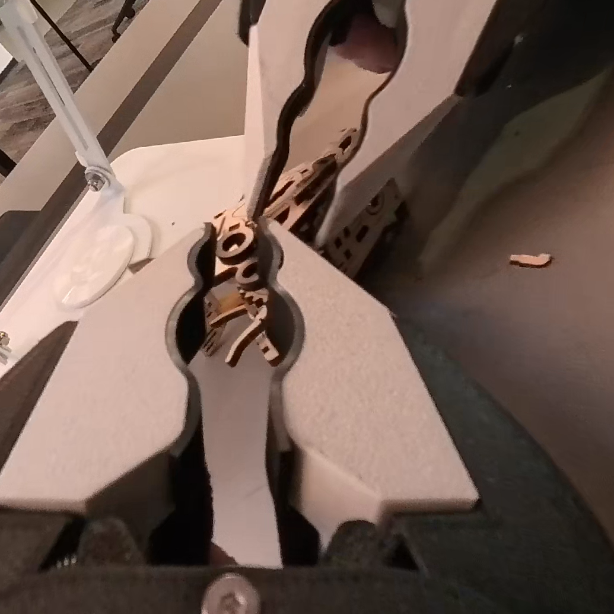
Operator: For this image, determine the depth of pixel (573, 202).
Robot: 7.3 inches
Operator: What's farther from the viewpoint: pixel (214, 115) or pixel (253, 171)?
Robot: pixel (214, 115)
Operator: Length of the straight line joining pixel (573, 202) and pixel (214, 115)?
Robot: 9.7 inches
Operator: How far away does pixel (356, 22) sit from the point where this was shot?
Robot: 7.6 inches
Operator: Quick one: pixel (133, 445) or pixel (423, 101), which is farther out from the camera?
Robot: pixel (423, 101)
